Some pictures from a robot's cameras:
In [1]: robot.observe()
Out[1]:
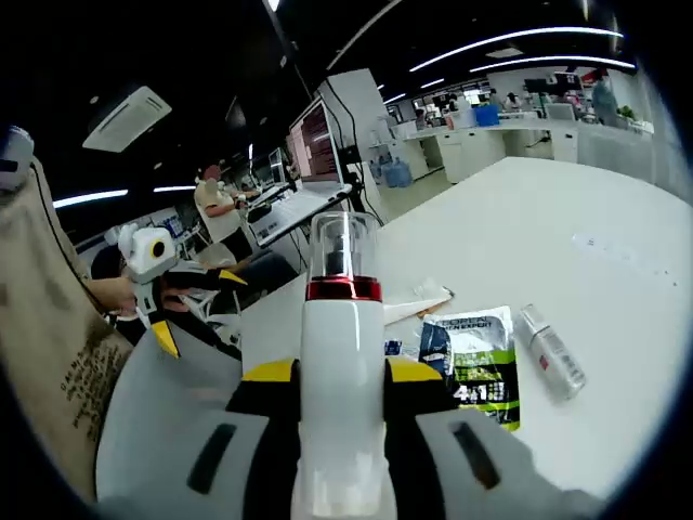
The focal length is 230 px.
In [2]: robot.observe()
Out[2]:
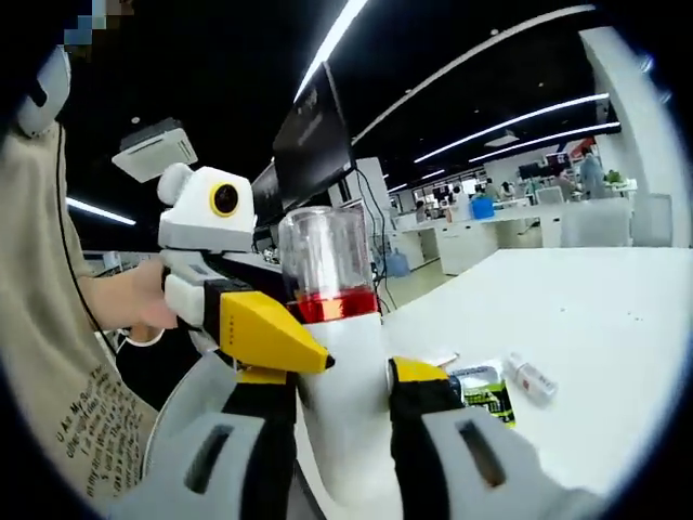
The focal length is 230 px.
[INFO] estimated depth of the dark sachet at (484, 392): 10.1 in.
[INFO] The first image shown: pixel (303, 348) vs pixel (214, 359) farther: Pixel (214, 359).
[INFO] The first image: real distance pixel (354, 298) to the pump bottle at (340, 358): 1.0 in.
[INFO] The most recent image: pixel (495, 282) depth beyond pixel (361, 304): 21.9 in.
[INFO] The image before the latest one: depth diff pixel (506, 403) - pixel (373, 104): -139.2 in.
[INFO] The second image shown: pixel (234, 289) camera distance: 3.6 in.
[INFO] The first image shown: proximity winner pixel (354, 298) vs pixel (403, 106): Pixel (354, 298).
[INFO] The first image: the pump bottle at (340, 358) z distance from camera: 3.4 in.
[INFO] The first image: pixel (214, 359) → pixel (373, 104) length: 185.4 in.
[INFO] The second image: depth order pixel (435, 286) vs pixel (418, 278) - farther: Pixel (418, 278).
